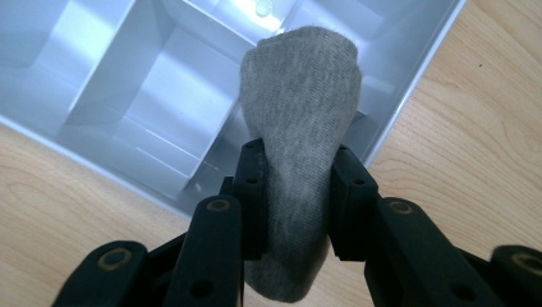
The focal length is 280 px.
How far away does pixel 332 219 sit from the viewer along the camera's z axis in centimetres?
8.3

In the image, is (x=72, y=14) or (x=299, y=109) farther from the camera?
(x=72, y=14)

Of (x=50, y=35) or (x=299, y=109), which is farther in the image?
(x=50, y=35)

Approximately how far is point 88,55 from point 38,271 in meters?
0.15

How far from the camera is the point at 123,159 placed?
0.13m

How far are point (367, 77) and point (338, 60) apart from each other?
0.329 feet

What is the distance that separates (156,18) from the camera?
14.9 cm

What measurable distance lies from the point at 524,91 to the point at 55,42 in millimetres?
325

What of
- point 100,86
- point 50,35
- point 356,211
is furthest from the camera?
point 50,35

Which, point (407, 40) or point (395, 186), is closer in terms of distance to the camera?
point (407, 40)

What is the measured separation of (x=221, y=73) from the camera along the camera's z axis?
0.18 meters

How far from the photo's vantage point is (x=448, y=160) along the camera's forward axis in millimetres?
204

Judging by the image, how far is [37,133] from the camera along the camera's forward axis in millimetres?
103

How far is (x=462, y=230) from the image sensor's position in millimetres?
210

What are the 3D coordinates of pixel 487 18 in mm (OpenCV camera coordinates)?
(156, -97, 198)

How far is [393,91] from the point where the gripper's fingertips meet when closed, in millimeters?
60

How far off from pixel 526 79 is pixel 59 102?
0.31m

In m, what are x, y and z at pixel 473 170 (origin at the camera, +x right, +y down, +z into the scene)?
(0.152, 0.013, 0.207)

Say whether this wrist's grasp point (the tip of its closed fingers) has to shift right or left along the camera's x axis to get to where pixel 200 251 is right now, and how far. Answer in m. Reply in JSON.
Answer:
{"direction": "left", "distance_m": 0.023}

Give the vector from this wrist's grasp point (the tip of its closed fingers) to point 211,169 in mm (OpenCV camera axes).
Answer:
(-47, 4, 70)

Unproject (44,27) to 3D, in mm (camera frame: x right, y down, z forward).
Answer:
(-134, -74, 163)

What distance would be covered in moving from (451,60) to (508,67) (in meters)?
0.04

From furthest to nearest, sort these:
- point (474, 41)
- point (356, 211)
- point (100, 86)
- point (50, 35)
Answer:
point (474, 41) → point (50, 35) → point (100, 86) → point (356, 211)

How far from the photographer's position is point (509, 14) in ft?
0.65

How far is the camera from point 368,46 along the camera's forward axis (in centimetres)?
18.7

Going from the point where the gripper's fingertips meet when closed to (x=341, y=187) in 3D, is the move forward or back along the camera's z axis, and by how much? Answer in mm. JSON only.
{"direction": "back", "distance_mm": 36}

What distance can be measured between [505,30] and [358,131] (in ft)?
0.53
